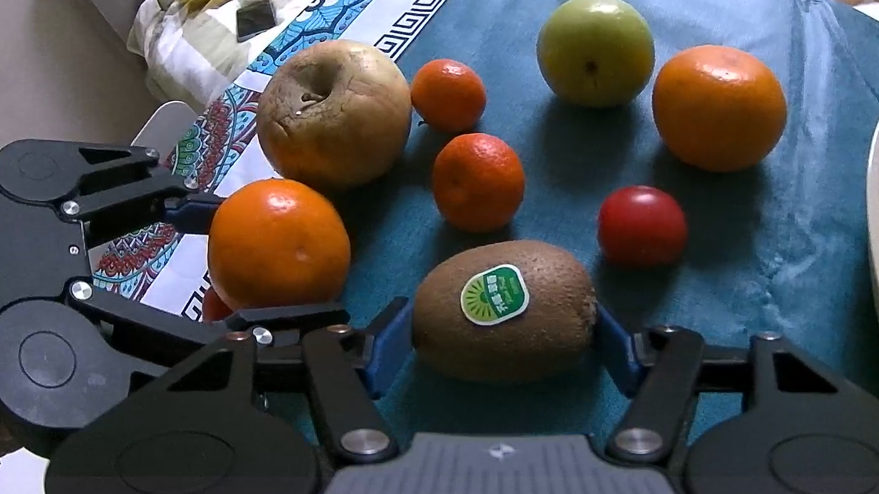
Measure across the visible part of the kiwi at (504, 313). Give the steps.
Actual span ≈ 4.1 cm
Edge pixels: (504, 242), (504, 383)
Span in the image = 383 − 242 = 141 px
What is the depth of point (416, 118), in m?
0.236
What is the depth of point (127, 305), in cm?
10.3
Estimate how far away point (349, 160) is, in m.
0.186
